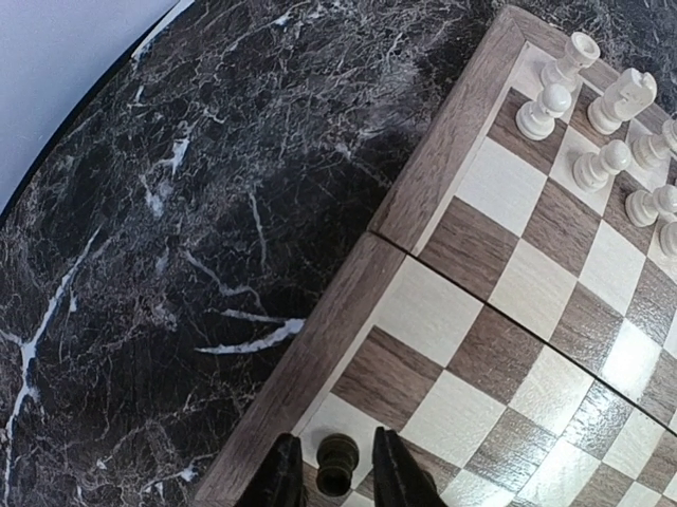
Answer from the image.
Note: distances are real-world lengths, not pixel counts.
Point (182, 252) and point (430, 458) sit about 14.1 cm from each other.
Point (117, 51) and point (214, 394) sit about 23.5 cm from each other.
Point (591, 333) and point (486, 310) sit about 5.0 cm from each other.
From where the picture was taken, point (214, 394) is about 15.6 cm away.
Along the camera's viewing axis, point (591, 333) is 11.7 cm out.
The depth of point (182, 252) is 16.5 cm.
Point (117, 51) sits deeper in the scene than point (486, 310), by 7.6 cm.
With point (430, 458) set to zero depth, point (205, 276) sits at 4.3 cm.
